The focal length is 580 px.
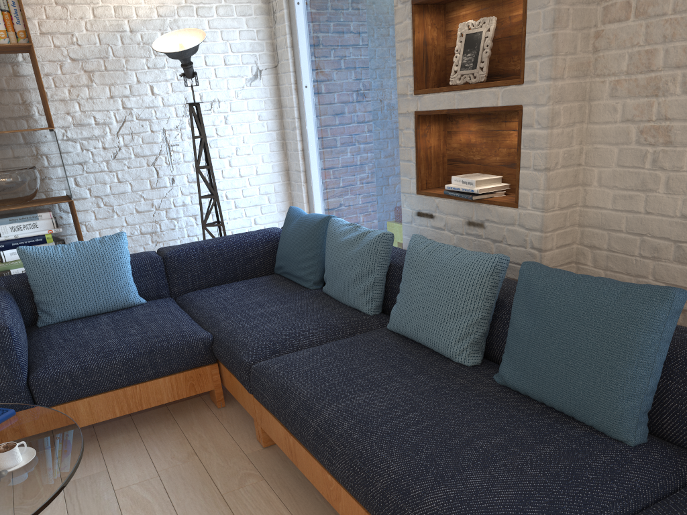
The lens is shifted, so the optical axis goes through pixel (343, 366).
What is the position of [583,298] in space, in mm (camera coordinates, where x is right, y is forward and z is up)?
(674, 1645, 192)

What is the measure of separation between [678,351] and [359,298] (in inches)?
56.7

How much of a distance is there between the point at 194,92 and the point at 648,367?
3617 millimetres

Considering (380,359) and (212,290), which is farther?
(212,290)

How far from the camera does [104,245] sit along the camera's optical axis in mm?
3014

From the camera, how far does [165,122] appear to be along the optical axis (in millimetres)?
3987

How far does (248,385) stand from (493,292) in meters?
1.06

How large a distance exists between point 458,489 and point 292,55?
3604 mm

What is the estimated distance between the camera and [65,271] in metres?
2.93

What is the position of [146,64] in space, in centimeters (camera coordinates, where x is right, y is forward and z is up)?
(-129, 382, 197)

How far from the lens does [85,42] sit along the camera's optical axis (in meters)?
3.62

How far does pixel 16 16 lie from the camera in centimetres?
317

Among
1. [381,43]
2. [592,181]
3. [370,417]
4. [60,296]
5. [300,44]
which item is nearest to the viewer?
[370,417]

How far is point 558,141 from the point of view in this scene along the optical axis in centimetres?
210

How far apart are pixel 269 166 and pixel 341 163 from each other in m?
0.73

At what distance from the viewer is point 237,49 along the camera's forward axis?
4.06 meters

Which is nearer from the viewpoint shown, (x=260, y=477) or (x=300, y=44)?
(x=260, y=477)

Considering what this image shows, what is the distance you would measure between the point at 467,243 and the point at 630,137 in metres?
0.79

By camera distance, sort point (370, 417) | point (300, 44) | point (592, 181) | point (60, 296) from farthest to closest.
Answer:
point (300, 44), point (60, 296), point (592, 181), point (370, 417)

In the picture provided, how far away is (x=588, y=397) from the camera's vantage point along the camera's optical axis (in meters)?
1.62

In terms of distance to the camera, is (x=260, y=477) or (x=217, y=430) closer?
(x=260, y=477)

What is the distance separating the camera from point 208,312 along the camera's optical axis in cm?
299

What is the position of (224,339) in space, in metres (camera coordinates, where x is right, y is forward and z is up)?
(-0.54, 2.67, 0.12)
